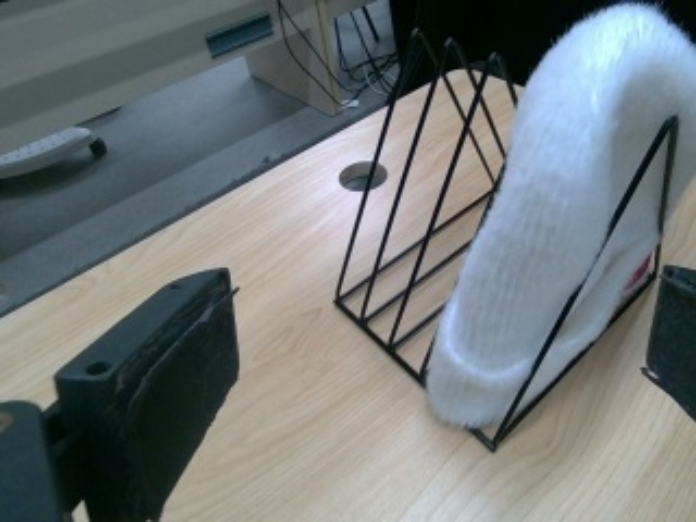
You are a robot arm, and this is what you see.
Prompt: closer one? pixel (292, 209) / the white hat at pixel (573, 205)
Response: That would be the white hat at pixel (573, 205).

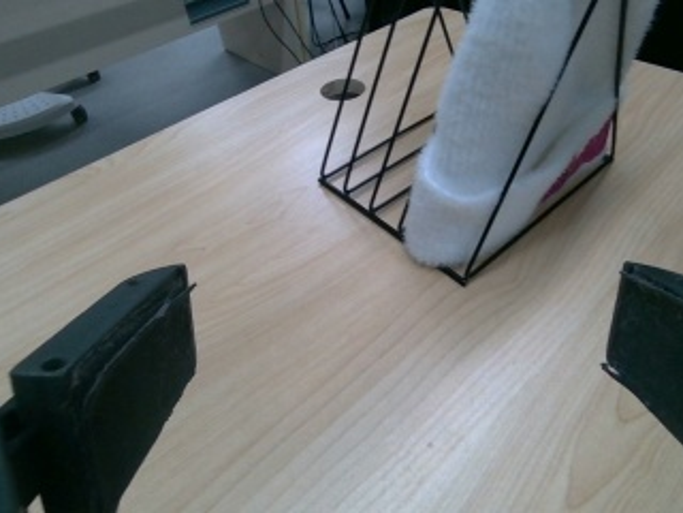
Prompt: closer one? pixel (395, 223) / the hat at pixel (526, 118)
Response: That would be the hat at pixel (526, 118).

